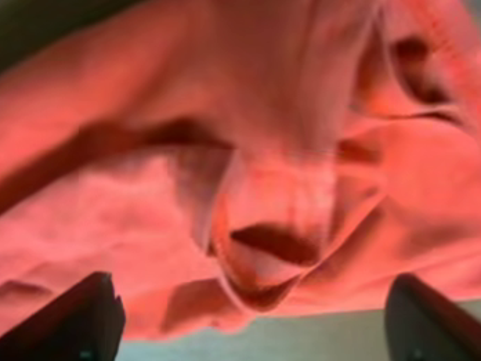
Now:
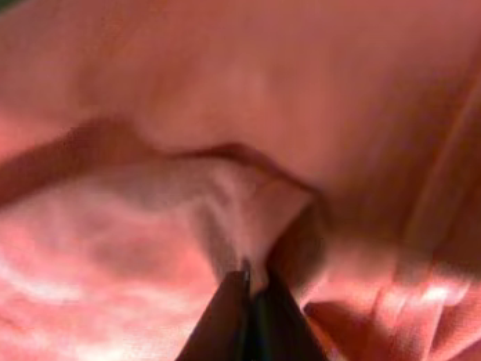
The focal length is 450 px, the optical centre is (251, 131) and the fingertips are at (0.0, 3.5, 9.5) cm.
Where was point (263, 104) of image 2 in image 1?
[202, 99]
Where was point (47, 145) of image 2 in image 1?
[56, 148]
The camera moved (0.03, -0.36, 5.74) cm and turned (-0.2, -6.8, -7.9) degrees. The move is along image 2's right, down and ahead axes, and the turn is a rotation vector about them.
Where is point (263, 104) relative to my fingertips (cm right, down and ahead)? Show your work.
Same point in image 1: (202, 99)
Lens distortion: small
With the camera's turn undone = (202, 99) rotated by (0.2, 6.8, 7.9) degrees = (260, 95)
Shift in y = 95 - 104 = -9 px, too small to triangulate
Depth by eye: about 9.9 cm
Right of the camera = (x - centre x) * depth / focal length = (263 - 251) * 9.9 / 450 = 0.3 cm
Down from the camera = (y - centre y) * depth / focal length = (104 - 131) * 9.9 / 450 = -0.6 cm
Offset = (right, down, depth) - fingertips = (0.3, -0.6, 9.9) - (0.0, 3.5, 9.5) = (0.3, -4.1, 0.4) cm
Between the fingers? no
